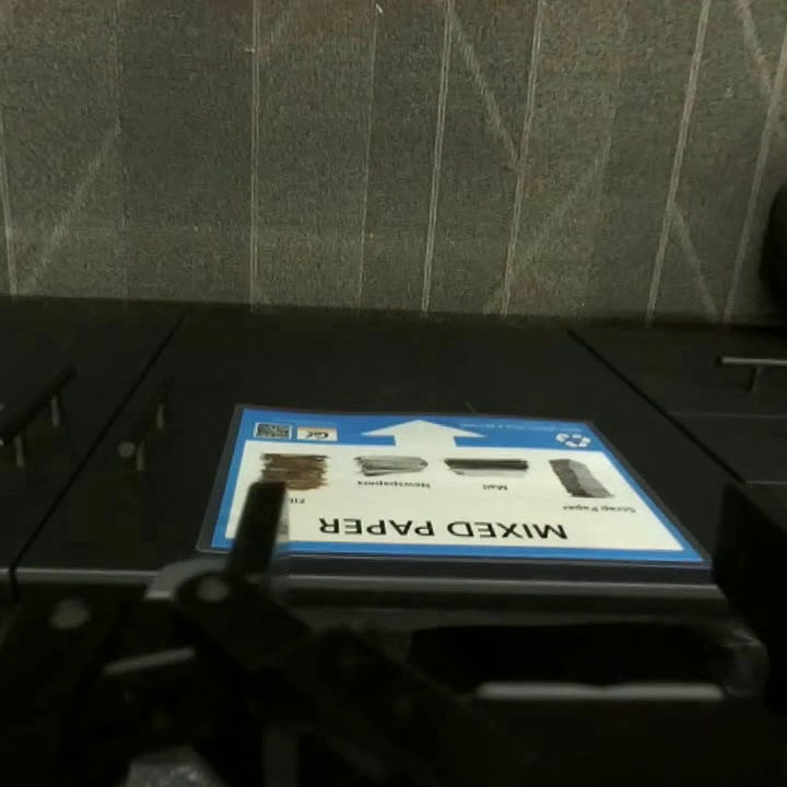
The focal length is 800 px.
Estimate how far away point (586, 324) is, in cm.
108.5
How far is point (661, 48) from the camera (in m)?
0.985
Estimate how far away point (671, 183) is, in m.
1.044
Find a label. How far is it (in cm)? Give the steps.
Pixel: (410, 484)
Edges: (225, 478), (647, 493)
Size in the image = √((647 − 225)² + (493 − 478)²) = 422 px
True size ≈ 28.1 cm
Depth = focal length × true size ÷ size in the image = 800 × 28.1 ÷ 422 = 53.3 cm
